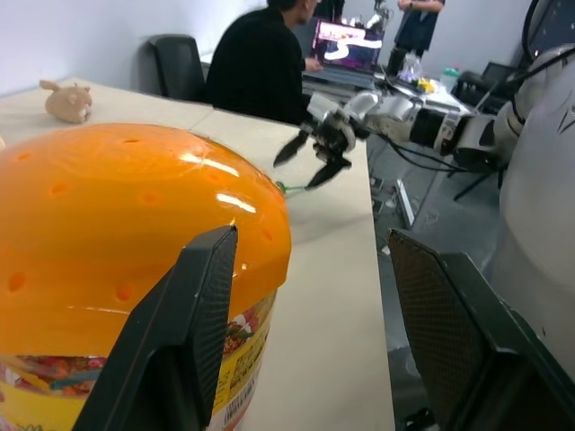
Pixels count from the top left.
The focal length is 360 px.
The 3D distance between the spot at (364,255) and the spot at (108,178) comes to 0.413 meters.
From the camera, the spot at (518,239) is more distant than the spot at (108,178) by 0.220 meters.
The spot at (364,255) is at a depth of 0.490 meters.
